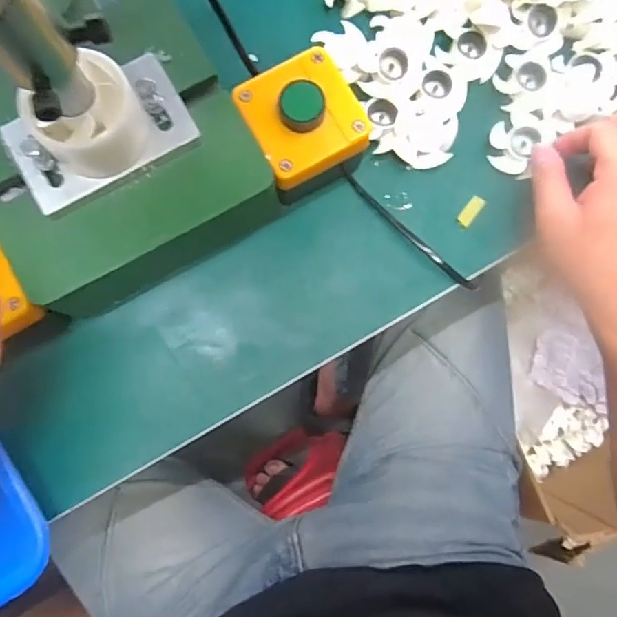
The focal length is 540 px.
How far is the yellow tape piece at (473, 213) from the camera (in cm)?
37.9
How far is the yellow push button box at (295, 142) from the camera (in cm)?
35.2
